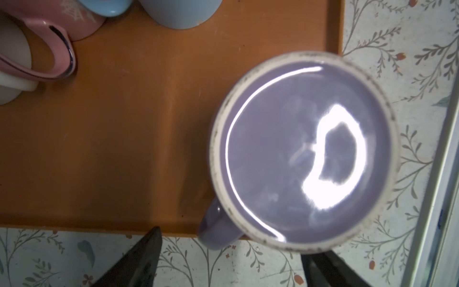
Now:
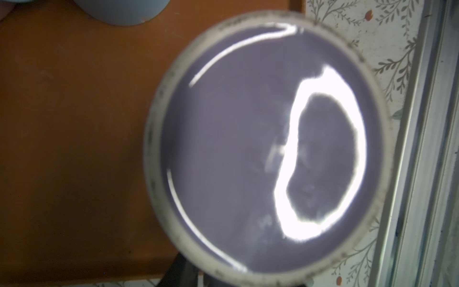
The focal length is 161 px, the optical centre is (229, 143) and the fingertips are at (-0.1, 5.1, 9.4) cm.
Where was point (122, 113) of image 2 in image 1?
[180, 101]
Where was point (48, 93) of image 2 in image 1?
[126, 86]
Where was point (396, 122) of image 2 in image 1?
[442, 109]
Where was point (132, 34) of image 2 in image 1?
[189, 35]
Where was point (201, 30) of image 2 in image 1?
[245, 29]
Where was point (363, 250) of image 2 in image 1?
[399, 237]
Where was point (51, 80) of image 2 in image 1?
[129, 76]
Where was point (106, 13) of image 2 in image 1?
[171, 19]
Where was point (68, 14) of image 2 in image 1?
[141, 23]
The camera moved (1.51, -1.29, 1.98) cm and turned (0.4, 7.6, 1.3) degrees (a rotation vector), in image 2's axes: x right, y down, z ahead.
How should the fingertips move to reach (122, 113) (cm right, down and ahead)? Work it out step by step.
Same point in image 1: (180, 101)
Lens distortion: small
With the camera's turn undone = (180, 101) rotated by (-0.4, -7.6, -1.3) degrees = (155, 101)
Disparity in x = 155 - 122 = 33 px
Pixels from centre = 155 - 229 = -74 px
Depth = (focal length * move right - pixels from centre * move ahead) / disparity = (161 * 1.51 - (-74) * 1.98) / 33 = (243.11 - (-146.52)) / 33 = 389.63 / 33 = 11.8 cm
Right of the camera = (x - centre x) * depth / focal length = (122 - 229) * 11.8 / 161 = -7.8 cm
Down from the camera = (y - centre y) * depth / focal length = (113 - 143) * 11.8 / 161 = -2.2 cm
From the fingertips = (right, down, depth) - fingertips = (-7.8, -2.2, 11.8) - (-0.1, 5.1, 9.4) = (-7.7, -7.3, 2.4) cm
Between the fingers? no
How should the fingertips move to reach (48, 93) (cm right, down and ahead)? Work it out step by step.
Same point in image 1: (126, 86)
Lens distortion: small
With the camera's turn undone = (126, 86) rotated by (-0.4, -7.6, -1.3) degrees = (92, 84)
Disparity in x = 92 - 48 = 44 px
Pixels from centre = 92 - 229 = -137 px
Depth = (focal length * move right - pixels from centre * move ahead) / disparity = (161 * 1.51 - (-137) * 1.98) / 44 = (243.11 - (-271.26)) / 44 = 514.37 / 44 = 11.7 cm
Right of the camera ~ -13.2 cm
Down from the camera ~ -3.4 cm
From the fingertips = (right, down, depth) - fingertips = (-13.2, -3.4, 11.7) - (-0.1, 5.1, 9.4) = (-13.1, -8.5, 2.3) cm
Between the fingers? no
